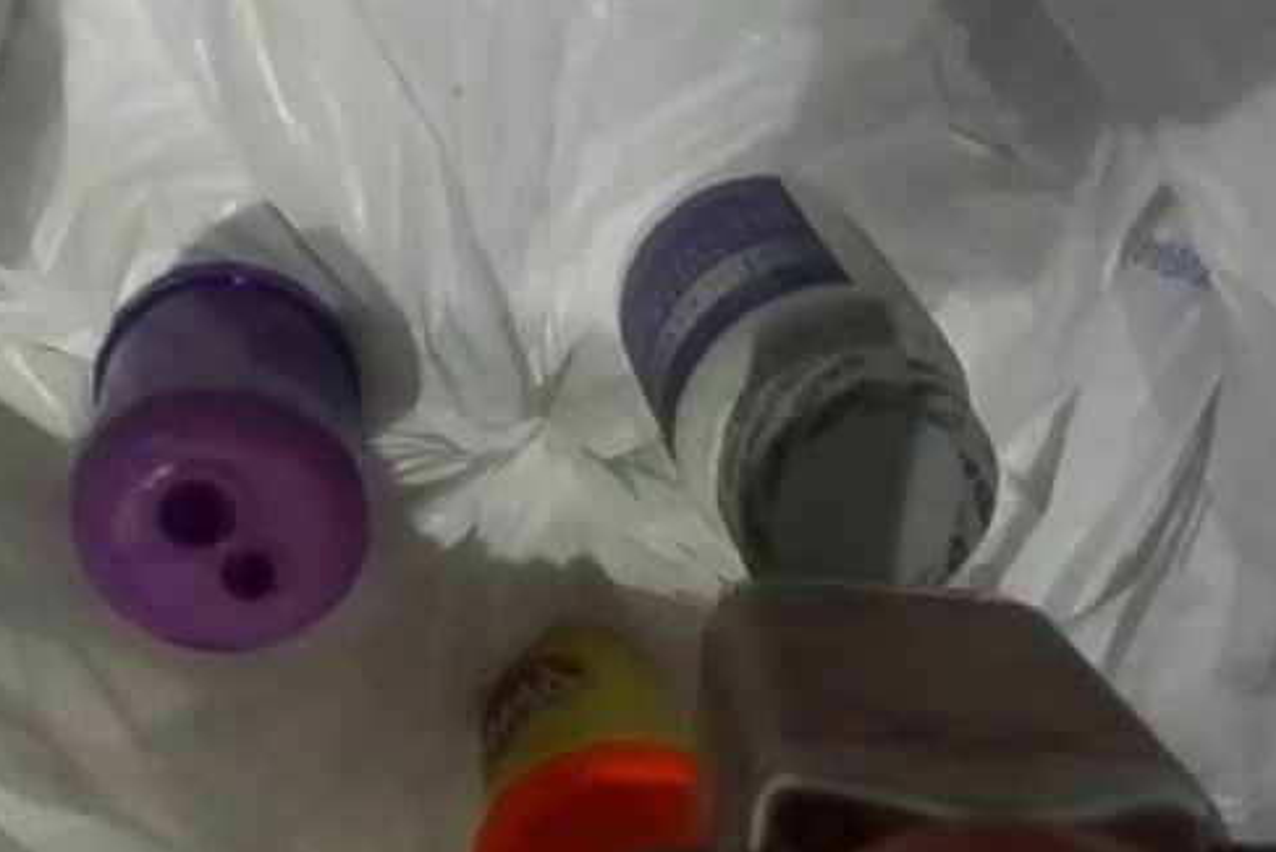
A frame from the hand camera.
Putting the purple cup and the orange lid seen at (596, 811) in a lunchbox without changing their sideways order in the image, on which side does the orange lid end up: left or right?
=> right
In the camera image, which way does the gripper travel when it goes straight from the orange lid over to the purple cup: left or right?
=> left
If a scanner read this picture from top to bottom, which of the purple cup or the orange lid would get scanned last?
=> the orange lid
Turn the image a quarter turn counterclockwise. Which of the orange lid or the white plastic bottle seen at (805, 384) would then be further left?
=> the white plastic bottle
